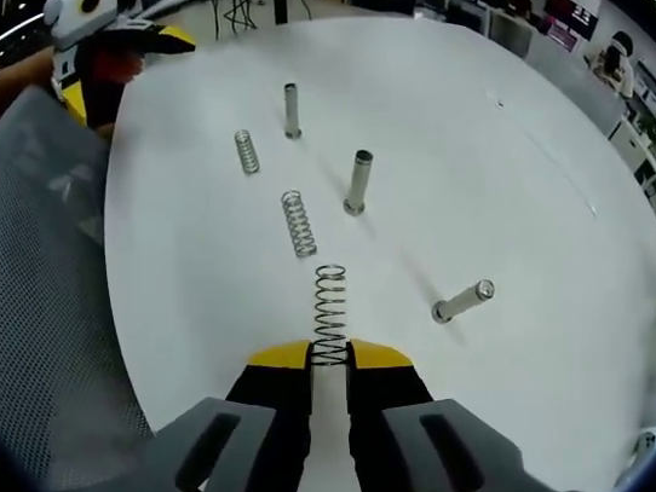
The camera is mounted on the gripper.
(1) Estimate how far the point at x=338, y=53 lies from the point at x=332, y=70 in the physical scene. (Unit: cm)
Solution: 8.0 cm
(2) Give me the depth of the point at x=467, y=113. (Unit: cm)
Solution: 29.4 cm
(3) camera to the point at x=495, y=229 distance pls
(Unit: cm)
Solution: 20.6 cm
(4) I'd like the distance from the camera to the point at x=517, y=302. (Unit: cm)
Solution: 17.3 cm
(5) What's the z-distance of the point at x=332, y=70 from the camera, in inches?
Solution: 12.6 in
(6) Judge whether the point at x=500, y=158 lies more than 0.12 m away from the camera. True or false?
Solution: True
